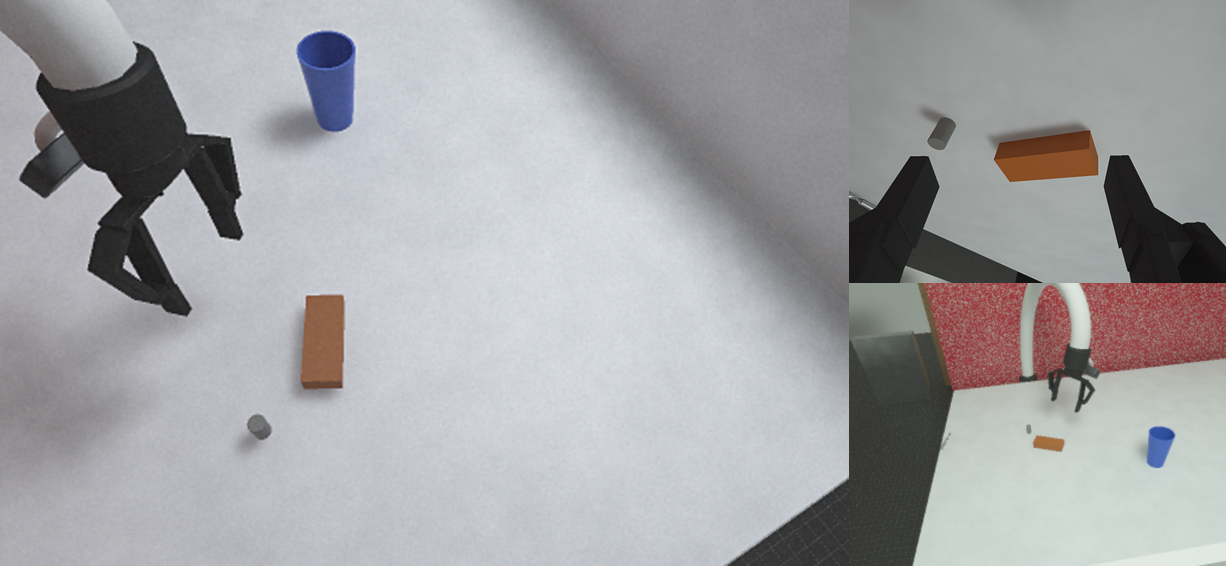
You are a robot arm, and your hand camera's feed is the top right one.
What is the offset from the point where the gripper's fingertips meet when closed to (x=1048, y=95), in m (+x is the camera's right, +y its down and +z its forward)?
(0.017, -0.052, 0.089)

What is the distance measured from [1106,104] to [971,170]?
184mm

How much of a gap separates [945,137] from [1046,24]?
135 millimetres

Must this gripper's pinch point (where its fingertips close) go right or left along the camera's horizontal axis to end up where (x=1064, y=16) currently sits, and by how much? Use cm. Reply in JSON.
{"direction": "right", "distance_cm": 2.5}

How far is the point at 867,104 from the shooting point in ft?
0.846

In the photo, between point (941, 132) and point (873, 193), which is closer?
point (941, 132)

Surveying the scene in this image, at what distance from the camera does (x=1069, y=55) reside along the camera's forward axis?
0.610ft

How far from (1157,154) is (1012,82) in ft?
0.489

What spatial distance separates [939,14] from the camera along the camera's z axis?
0.588ft

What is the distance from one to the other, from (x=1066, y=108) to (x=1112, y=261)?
0.353 m

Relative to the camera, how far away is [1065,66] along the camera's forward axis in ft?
0.632

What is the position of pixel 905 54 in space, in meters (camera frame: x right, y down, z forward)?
(-0.104, -0.068, 0.208)

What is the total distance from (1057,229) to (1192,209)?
0.612 feet

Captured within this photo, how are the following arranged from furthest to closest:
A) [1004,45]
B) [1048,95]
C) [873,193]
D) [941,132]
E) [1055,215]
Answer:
1. [873,193]
2. [1055,215]
3. [941,132]
4. [1048,95]
5. [1004,45]

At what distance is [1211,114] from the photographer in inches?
7.99

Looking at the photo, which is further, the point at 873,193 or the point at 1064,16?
the point at 873,193

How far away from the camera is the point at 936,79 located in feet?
0.726

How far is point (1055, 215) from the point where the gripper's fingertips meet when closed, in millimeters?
258

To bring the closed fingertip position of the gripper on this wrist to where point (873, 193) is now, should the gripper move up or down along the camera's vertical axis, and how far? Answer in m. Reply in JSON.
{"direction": "down", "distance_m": 0.067}

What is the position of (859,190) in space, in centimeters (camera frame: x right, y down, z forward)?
(-27.7, 7.6, 40.9)

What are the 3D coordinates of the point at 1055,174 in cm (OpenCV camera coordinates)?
(1.7, 3.2, 25.6)

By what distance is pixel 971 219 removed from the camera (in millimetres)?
422

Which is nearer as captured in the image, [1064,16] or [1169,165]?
[1064,16]

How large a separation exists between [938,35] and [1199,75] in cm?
18.7

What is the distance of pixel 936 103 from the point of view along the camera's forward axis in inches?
9.51

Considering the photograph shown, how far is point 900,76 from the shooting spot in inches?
8.86

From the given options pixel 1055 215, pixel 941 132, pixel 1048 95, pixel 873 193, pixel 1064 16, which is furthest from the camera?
pixel 873 193
